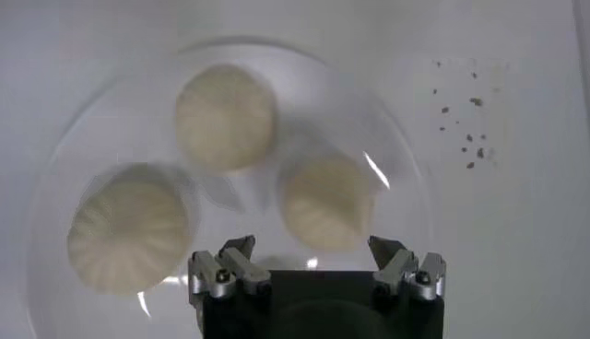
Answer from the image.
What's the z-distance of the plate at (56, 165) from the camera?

222 millimetres.

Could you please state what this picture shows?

The picture shows a robotic gripper above a transparent plate of pale, bun-like items on a light surface.

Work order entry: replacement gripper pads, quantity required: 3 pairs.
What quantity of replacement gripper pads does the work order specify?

The work order specifies 3 pairs of replacement gripper pads.

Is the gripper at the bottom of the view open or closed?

The gripper appears to be open, with its two fingers held apart.

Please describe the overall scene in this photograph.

A clear, round plate rests on a pale surface and holds pale, rounded items that resemble pleated buns. Small dark specks are scattered on the surface to the right of the plate. The dark jaws of a gripper are visible at the bottom edge.

